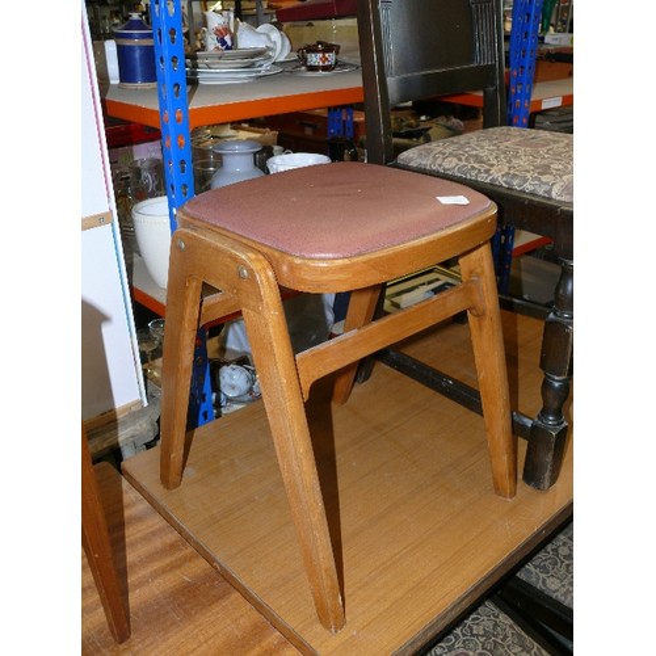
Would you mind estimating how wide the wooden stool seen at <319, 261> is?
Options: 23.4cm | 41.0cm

41.0cm

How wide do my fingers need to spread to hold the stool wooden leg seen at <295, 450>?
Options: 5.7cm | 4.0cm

4.0cm

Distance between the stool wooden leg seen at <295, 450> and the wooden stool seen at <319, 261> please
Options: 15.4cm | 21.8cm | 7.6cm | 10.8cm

21.8cm

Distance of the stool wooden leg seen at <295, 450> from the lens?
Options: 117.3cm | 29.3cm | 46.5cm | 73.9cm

117.3cm

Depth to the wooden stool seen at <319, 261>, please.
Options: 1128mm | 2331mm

1128mm

